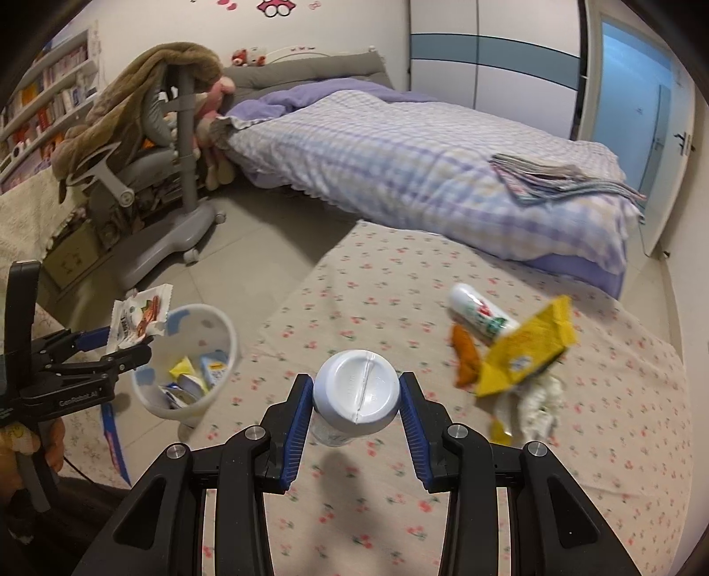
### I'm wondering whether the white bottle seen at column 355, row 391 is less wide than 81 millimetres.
yes

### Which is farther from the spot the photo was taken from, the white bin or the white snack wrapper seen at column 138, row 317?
the white bin

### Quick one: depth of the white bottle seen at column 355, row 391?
104 millimetres

